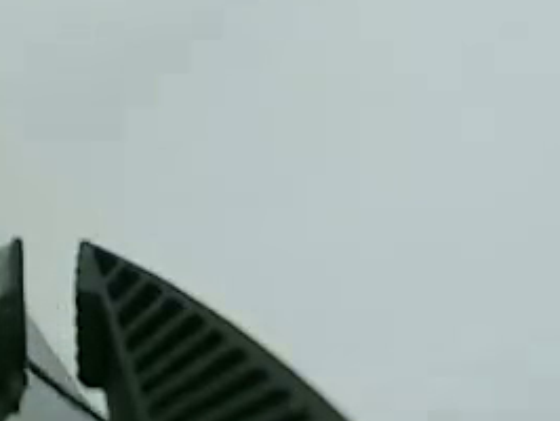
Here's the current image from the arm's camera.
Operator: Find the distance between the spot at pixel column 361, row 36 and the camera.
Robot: 20.7 inches
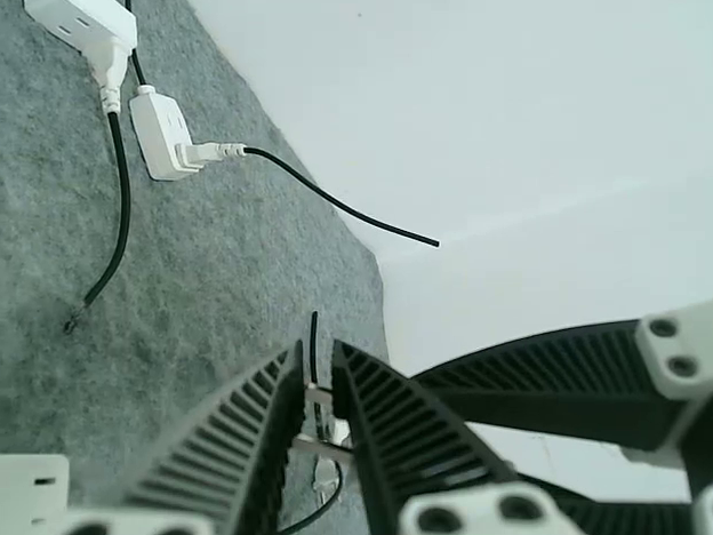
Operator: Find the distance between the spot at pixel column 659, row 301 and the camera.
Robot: 22.3 inches
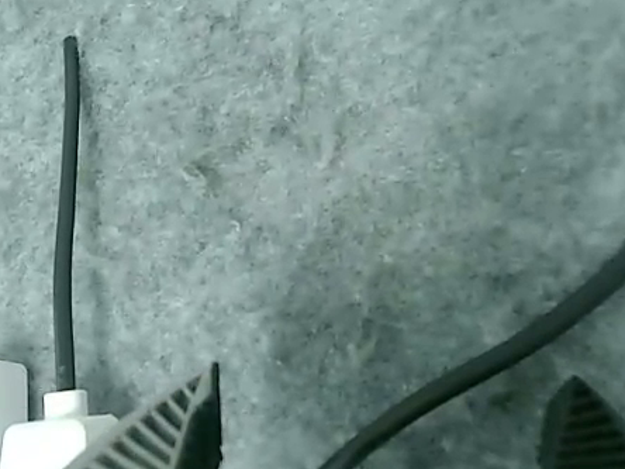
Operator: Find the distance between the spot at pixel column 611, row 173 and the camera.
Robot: 5.3 inches
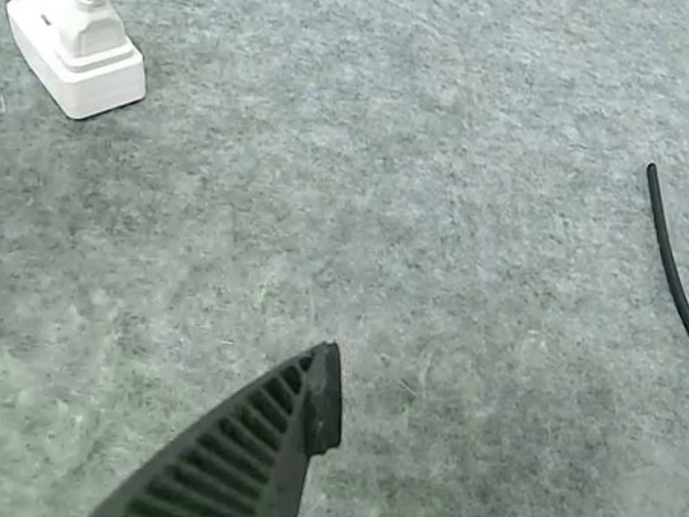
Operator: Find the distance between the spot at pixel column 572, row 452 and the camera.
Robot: 7.7 inches
